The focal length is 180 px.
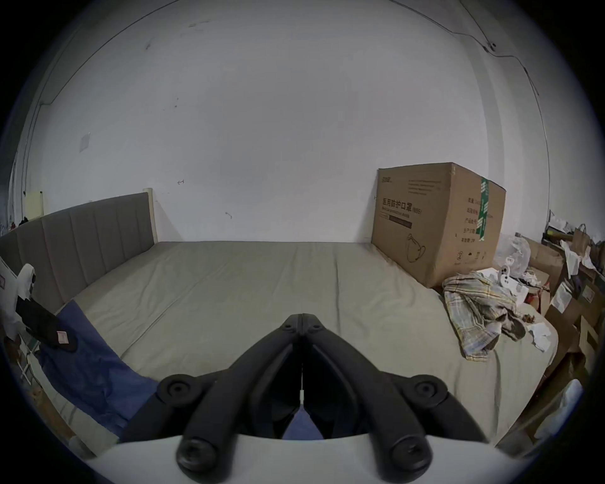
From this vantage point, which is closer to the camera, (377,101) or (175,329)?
(175,329)

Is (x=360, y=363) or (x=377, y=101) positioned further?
(x=377, y=101)

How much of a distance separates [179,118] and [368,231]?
1.468 metres

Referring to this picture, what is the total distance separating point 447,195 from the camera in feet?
1.614

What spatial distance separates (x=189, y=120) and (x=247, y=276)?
1037 mm

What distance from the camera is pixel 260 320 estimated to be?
0.426 meters

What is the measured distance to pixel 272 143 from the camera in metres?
0.923

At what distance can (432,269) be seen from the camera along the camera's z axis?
0.577m

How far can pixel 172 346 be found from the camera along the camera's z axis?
0.958 feet

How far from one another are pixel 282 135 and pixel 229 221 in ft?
1.980

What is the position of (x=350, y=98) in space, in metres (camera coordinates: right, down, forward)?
(0.304, -0.902, 0.859)

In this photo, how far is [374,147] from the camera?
3.195 ft

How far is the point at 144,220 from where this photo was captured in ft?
2.776

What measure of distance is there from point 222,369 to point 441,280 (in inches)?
31.37

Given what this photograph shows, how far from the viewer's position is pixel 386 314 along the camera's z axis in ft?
1.486

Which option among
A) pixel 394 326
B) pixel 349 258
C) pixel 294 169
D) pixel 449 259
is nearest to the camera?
pixel 394 326

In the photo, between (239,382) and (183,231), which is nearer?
(239,382)

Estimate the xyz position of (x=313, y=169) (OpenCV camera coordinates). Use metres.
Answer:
(0.066, -0.428, 0.993)

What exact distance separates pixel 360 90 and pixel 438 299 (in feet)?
4.043

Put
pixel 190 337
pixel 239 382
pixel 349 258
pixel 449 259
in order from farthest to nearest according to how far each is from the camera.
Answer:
1. pixel 349 258
2. pixel 449 259
3. pixel 190 337
4. pixel 239 382

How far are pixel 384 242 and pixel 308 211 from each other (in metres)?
0.488

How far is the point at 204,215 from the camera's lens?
3.299 feet

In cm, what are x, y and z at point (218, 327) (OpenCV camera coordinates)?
(-20.9, 21.2, 38.4)
